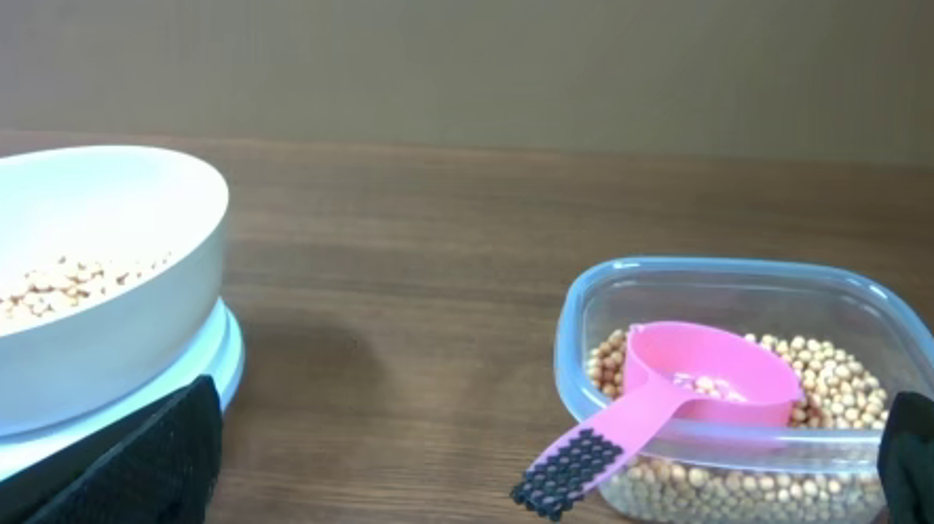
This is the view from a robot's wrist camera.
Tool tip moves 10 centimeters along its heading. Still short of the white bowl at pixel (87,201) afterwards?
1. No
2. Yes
2
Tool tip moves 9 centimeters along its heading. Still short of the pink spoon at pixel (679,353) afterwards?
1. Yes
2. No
1
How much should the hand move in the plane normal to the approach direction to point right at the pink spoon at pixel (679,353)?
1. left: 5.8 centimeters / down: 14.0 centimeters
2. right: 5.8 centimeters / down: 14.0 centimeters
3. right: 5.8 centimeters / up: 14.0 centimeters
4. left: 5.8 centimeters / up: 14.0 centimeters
2
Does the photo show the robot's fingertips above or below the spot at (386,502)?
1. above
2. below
1
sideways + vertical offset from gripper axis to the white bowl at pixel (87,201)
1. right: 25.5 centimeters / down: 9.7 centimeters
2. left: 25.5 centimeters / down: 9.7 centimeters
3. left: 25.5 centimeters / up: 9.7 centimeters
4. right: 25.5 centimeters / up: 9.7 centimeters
2
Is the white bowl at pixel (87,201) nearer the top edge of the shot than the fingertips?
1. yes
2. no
1
